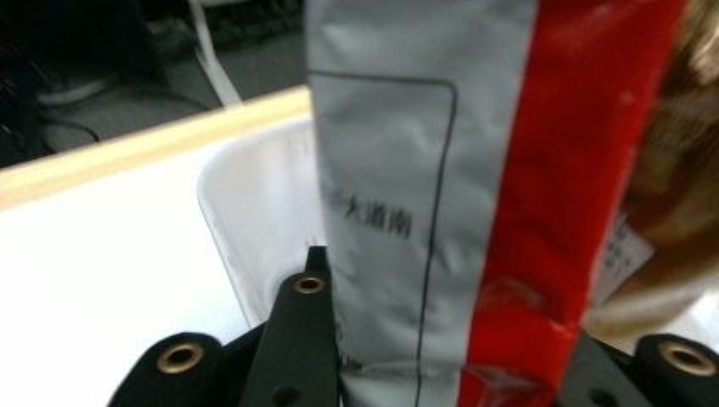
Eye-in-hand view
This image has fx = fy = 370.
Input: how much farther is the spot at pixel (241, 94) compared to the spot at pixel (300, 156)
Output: About 1221mm further away.
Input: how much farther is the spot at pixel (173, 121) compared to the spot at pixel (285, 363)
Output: About 1199mm further away.
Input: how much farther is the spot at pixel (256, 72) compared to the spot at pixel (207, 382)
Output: About 1410mm further away.
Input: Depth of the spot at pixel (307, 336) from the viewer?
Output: Estimated at 70mm.
